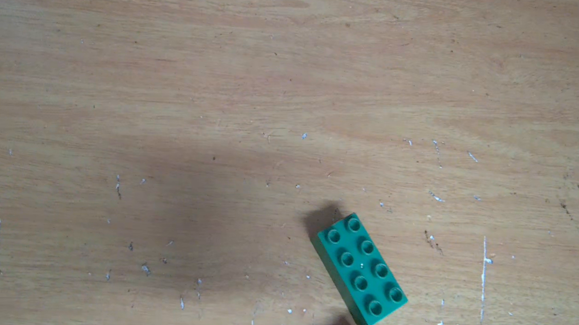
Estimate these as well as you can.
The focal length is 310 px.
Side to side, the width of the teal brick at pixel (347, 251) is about 3.5 centimetres.
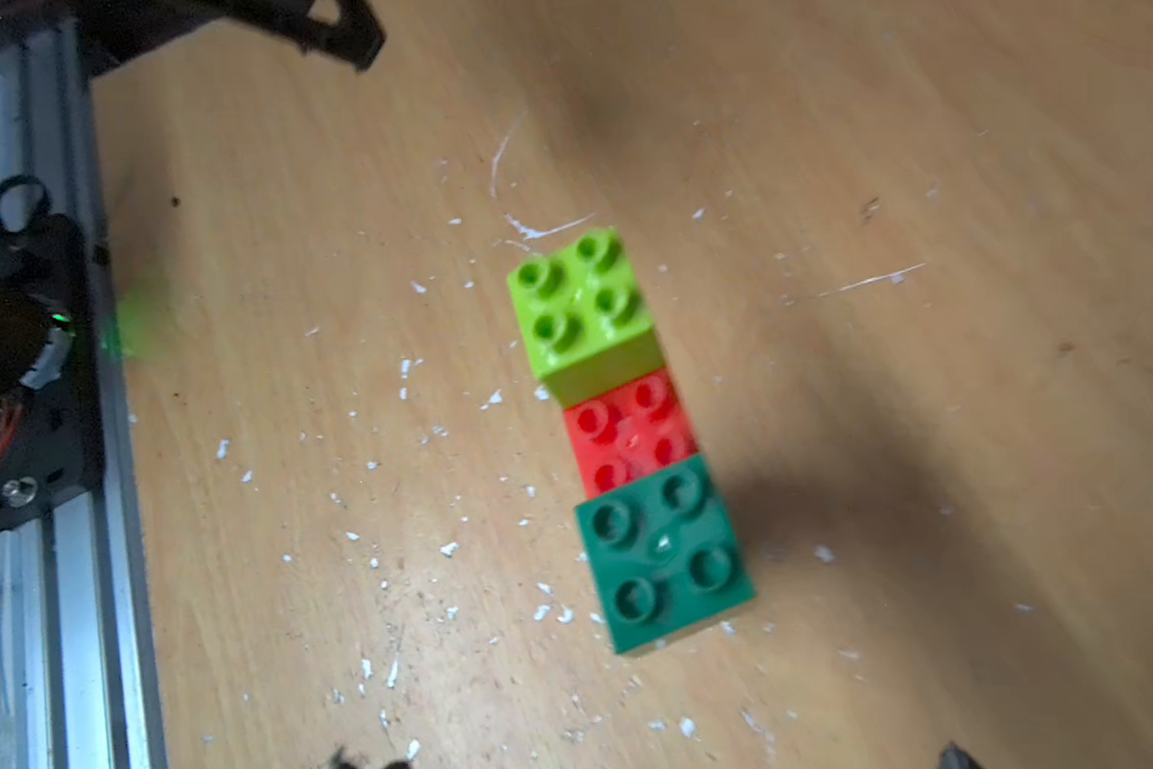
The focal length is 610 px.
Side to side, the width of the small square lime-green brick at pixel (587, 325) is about 3.1 centimetres.
